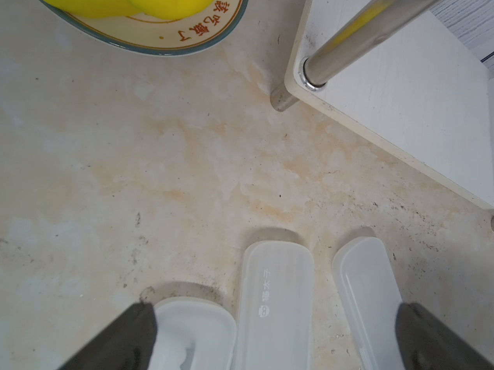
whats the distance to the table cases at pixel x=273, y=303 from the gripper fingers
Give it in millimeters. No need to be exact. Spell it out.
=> one hundred fifty-five millimetres
